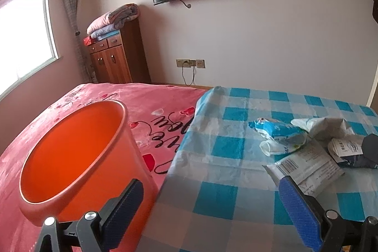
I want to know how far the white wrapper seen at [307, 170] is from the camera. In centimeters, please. I'd say 22.9 centimeters.
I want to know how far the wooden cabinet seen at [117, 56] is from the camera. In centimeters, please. I'd say 164.9 centimeters.
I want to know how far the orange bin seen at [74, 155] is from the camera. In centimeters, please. I'd say 24.5 centimeters.
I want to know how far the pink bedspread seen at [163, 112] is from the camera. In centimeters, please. I'd say 64.4 centimeters.
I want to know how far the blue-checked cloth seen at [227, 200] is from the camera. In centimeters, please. I'd say 23.1 centimeters.
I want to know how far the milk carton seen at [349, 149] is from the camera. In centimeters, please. I'd say 24.4 centimeters.
